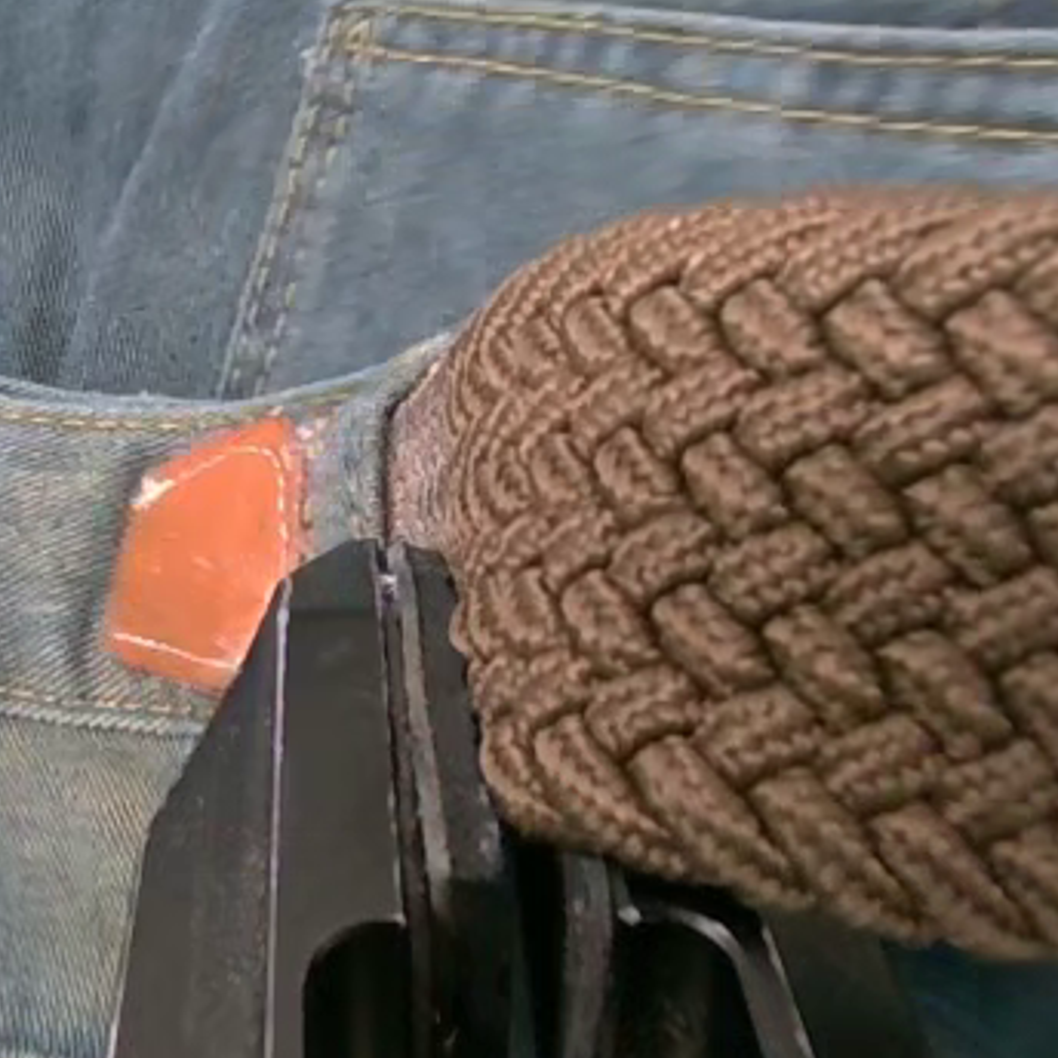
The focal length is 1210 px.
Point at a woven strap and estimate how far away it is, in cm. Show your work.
Pixel: (911, 545)
Endpoints: (888, 198), (888, 933)
Size in pixels = 933 - 198 = 735 px
Actual size ≈ 3.7 cm
Depth = focal length × actual size / size in pixels = 1210 × 3.7 / 735 = 6.1 cm
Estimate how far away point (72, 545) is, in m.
0.140
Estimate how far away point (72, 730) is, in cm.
13.6
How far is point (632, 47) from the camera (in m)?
0.146
